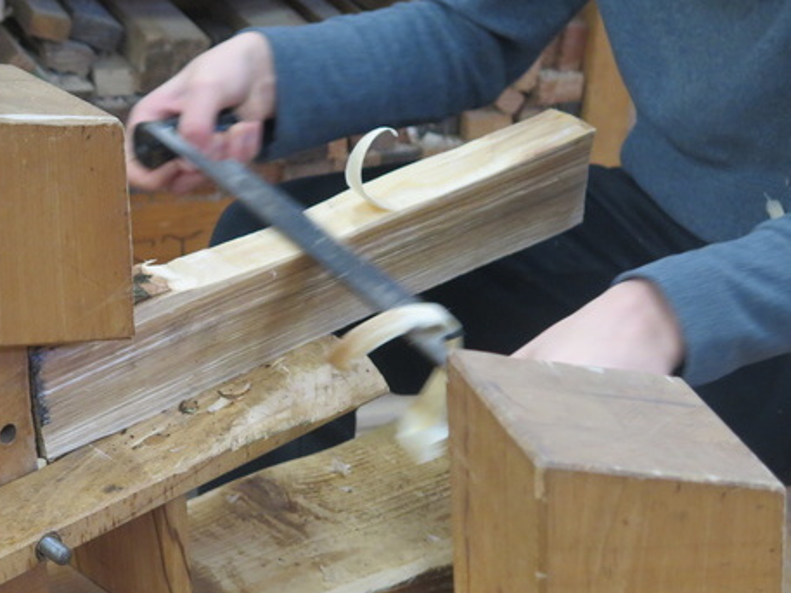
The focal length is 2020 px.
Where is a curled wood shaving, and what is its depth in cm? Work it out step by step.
Location: (431, 396)
Edge pixels: (385, 312), (435, 459)
Span in pixels = sqrt((435 - 385)^2 + (459 - 312)^2) = 155 px
True span ≈ 8.7 cm
Distance from the camera = focal length * true span / span in pixels = 2020 * 8.7 / 155 = 113.4 cm
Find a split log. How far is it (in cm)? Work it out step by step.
Location: (298, 294)
Edge pixels: (44, 408), (589, 144)
Span in pixels = sqrt((589 - 44)^2 + (408 - 144)^2) = 606 px
True span ≈ 38.7 cm
Distance from the camera = focal length * true span / span in pixels = 2020 * 38.7 / 606 = 129.0 cm
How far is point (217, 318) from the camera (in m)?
1.24
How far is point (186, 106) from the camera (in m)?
1.45
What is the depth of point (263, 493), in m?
1.35
